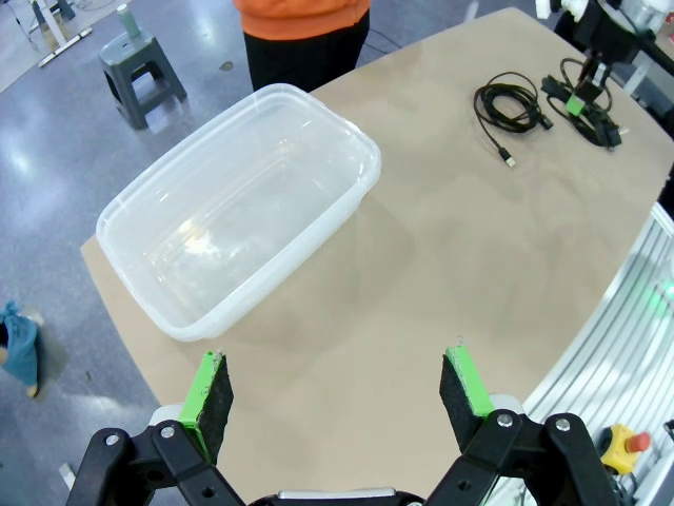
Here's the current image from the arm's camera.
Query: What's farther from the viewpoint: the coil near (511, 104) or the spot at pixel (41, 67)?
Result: The spot at pixel (41, 67).
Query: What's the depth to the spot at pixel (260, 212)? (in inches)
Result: 21.3 inches.
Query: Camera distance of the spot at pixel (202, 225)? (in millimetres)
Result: 526 millimetres.
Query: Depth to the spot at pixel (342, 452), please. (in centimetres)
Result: 42.9 centimetres.
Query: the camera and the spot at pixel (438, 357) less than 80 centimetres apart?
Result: Yes.
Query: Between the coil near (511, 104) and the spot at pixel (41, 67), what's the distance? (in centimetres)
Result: 317.2 centimetres.
